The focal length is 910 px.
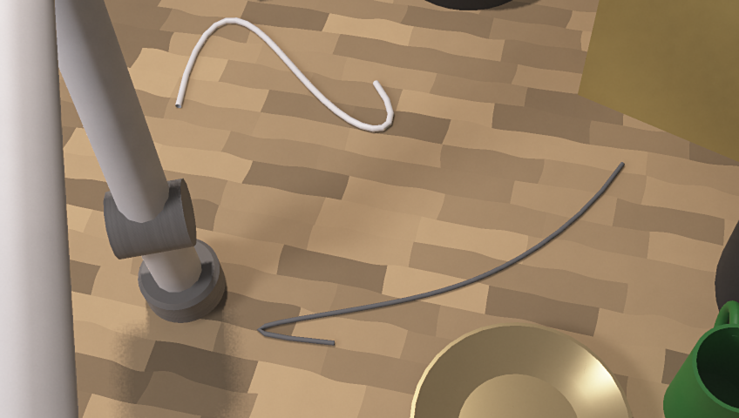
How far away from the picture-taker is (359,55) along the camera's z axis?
966 mm

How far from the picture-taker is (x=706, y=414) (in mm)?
676

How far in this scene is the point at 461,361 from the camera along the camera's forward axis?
2.511 feet

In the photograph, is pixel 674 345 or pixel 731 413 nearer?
pixel 731 413

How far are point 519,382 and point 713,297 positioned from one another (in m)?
0.192

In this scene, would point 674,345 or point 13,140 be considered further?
point 674,345

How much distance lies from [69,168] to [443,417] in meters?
0.449

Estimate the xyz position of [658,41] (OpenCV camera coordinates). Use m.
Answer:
(0.257, -0.149, 0.809)

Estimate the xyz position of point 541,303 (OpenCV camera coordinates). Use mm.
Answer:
(153, 84, 806)

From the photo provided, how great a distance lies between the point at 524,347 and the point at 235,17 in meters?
0.484

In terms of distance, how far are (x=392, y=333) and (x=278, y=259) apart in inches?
5.09

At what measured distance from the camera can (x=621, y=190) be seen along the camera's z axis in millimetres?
863

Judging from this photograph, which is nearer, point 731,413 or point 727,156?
point 731,413

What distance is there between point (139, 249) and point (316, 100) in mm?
297

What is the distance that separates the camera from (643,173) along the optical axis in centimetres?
87.1

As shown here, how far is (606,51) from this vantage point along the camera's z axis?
2.801ft

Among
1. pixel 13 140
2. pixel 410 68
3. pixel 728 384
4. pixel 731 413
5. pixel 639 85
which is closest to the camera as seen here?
pixel 13 140

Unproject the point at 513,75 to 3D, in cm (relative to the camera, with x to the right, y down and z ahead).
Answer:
(14.9, -13.9, 94.1)

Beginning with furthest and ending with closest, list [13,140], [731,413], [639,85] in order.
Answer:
[639,85]
[731,413]
[13,140]

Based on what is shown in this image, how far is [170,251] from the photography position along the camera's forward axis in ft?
2.413

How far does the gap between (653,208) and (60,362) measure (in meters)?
0.629

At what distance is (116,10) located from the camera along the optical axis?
40.11 inches

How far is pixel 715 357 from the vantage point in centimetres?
73.3
